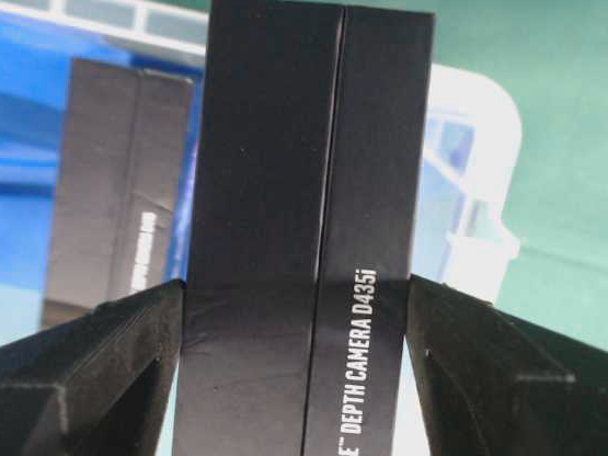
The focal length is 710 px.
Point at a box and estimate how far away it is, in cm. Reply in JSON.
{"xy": [127, 120], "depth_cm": 32.8}
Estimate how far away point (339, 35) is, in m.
0.138
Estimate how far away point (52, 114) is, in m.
0.420
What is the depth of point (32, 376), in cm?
9.4
